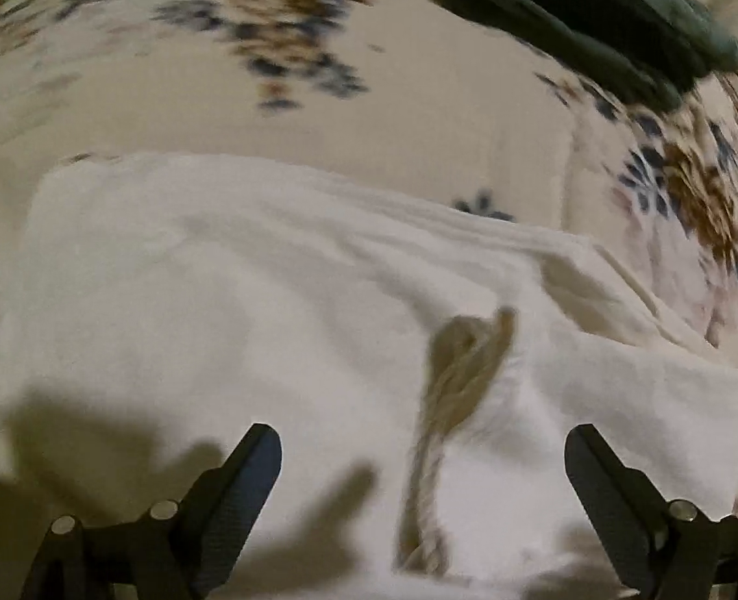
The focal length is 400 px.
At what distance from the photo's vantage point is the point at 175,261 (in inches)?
7.61

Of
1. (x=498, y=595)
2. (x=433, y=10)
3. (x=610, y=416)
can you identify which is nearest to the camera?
(x=498, y=595)

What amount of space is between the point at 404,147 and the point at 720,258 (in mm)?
344

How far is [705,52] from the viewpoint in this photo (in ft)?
0.81

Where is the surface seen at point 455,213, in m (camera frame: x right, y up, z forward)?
(0.051, 0.052, 0.231)

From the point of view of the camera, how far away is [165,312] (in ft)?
0.61

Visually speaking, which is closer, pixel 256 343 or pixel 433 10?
pixel 256 343

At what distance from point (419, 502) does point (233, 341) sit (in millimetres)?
123

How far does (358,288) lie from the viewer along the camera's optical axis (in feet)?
0.69

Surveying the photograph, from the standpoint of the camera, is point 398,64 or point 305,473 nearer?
point 305,473

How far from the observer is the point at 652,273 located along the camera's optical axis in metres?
0.26

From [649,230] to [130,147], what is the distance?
0.39m

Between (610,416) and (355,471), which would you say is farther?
(610,416)

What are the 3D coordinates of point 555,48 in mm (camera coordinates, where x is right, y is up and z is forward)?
(177, 259, 312)

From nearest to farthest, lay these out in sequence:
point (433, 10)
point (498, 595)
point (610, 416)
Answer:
1. point (498, 595)
2. point (610, 416)
3. point (433, 10)

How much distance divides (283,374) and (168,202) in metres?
0.12

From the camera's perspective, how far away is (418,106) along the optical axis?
248mm

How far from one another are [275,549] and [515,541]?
131 millimetres

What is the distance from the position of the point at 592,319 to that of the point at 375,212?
163 millimetres

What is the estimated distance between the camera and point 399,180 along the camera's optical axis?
0.755ft

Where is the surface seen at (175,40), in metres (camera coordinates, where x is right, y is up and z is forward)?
(-0.151, 0.191, 0.225)

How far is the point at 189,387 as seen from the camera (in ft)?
0.59

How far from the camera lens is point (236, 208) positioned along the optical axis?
20.6 centimetres
